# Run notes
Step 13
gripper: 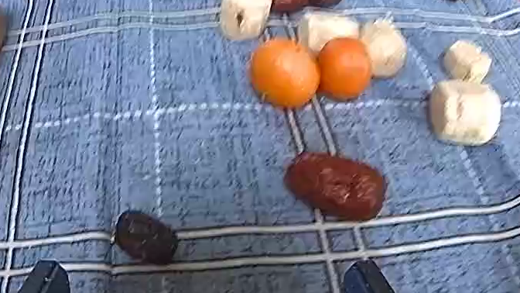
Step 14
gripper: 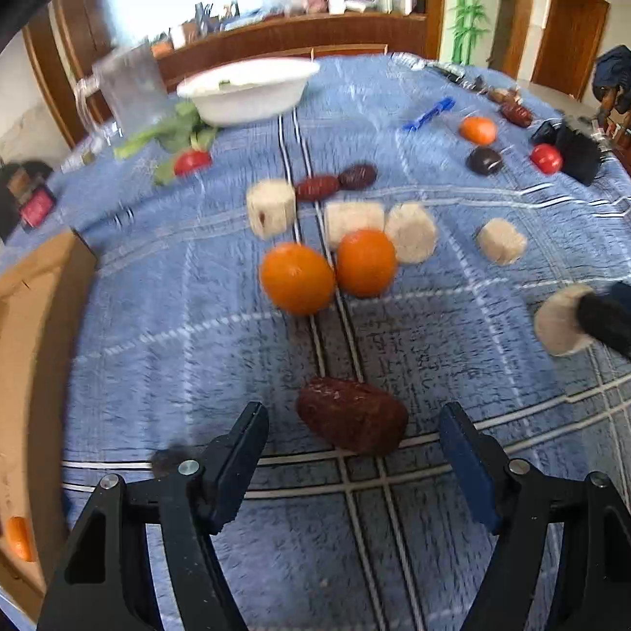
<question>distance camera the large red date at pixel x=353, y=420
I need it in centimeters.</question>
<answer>10.5</answer>
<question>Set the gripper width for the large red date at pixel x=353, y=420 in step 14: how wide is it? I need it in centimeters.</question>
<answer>2.7</answer>
